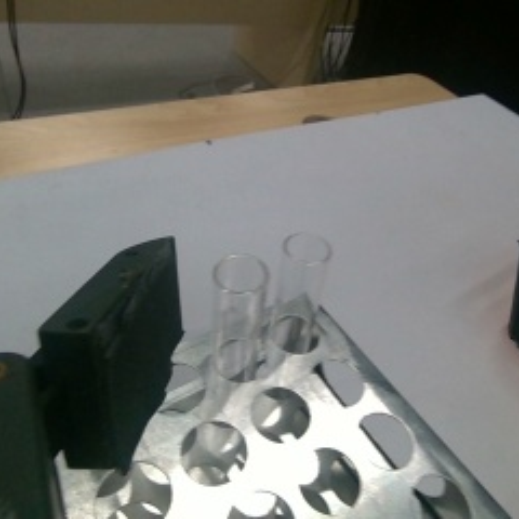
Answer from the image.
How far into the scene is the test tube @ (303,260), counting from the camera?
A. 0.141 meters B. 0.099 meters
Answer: A.
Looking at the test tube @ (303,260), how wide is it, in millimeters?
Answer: 14 millimeters.
